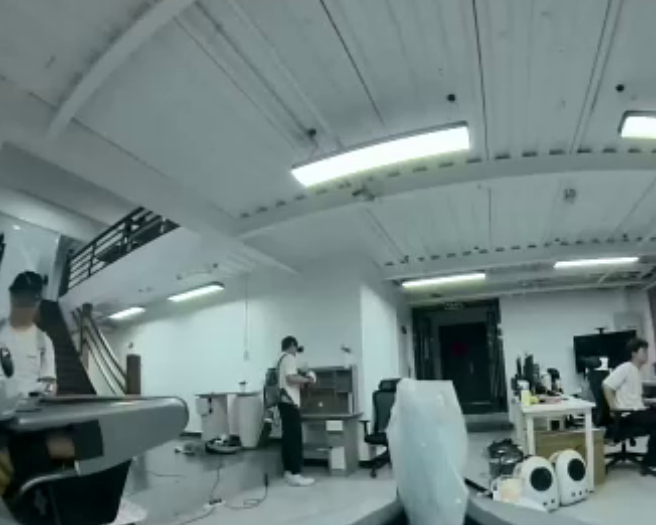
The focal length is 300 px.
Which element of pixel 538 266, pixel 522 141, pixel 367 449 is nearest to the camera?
pixel 522 141

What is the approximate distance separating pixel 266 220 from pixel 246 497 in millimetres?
2689

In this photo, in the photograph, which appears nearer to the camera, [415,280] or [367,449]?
[367,449]

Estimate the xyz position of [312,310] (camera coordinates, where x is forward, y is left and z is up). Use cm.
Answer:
(414.2, 21.2, -62.9)

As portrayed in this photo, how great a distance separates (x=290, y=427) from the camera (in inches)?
117.43

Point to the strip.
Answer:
[427,497]

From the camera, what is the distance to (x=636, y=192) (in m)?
2.16

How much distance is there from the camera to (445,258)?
4.28 meters

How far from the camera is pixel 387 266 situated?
15.378 feet

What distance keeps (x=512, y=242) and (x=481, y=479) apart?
121.93 inches

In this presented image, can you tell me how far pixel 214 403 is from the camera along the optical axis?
159.73 inches

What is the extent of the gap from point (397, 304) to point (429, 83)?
12.090 ft

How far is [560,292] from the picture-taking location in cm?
405.9

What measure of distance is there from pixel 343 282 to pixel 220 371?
91.15 inches

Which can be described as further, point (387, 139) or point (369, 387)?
point (369, 387)

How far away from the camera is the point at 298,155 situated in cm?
262.0

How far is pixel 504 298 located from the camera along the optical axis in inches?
176.78

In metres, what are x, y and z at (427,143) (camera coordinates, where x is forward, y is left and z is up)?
(1.807, -0.555, 0.742)
